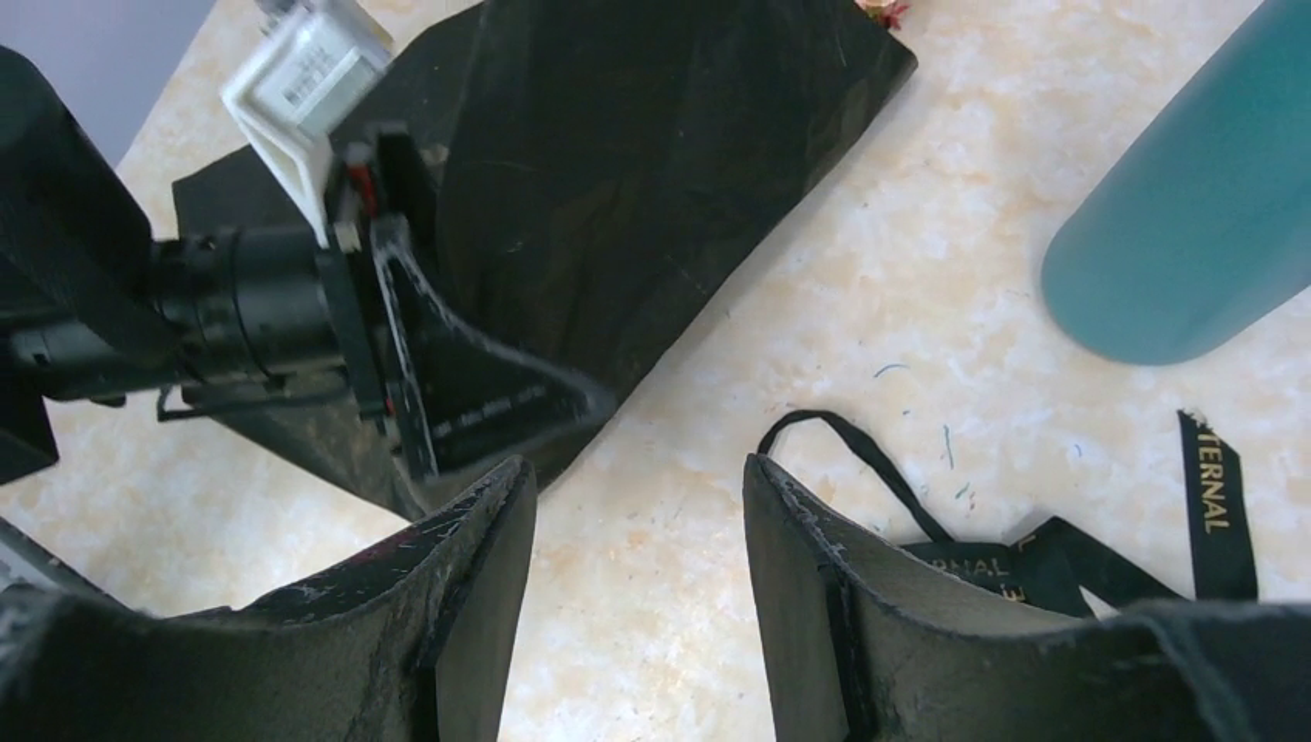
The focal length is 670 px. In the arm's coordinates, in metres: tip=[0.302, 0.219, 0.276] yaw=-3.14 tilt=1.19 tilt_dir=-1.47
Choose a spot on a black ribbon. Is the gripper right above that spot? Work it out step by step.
Black ribbon: at (1035, 571)
Going straight down, the gripper lands at: (748, 544)
Gap right in the picture ≈ 0.145 m
Gap up in the picture ≈ -0.016 m
Picture right, in the arm's axes = (cos(yaw), sin(yaw)) = (cos(-3.14), sin(-3.14)) = (-1.000, -0.002)
Picture up, in the arm's axes = (-sin(yaw), cos(yaw)) = (0.002, -1.000)
Move = gap right * picture right + gap up * picture up = 0.145 * (-1.000, -0.002) + (-0.016) * (0.002, -1.000) = (-0.145, 0.016) m
Goal = tip + move = (0.302, 0.219) + (-0.145, 0.016) = (0.157, 0.235) m
Distance to move = sqrt((-0.145)^2 + 0.016^2) = 0.146 m
Lined up (within 0.02 m)? 0.146 >= 0.02, so no
